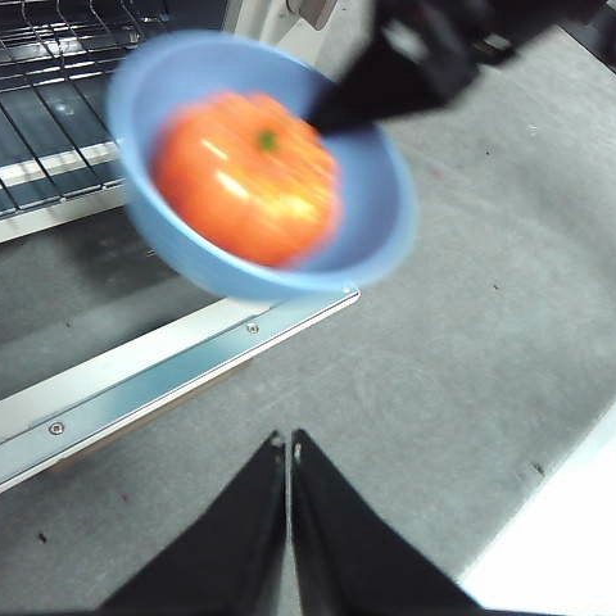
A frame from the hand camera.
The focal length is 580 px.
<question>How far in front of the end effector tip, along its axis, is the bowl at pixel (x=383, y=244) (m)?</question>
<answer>0.159 meters in the pointing direction.</answer>
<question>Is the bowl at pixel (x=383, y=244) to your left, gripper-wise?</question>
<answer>No.</answer>
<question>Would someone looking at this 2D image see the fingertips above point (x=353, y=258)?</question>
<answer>No.</answer>
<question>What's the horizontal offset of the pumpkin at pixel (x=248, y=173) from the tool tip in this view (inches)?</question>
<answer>0.7 inches to the left, more or less.</answer>
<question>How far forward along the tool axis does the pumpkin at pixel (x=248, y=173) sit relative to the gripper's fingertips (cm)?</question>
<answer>14.7 centimeters forward.</answer>
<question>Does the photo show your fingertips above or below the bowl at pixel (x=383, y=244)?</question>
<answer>The fingertips appear below the bowl at pixel (x=383, y=244) in the photo.</answer>
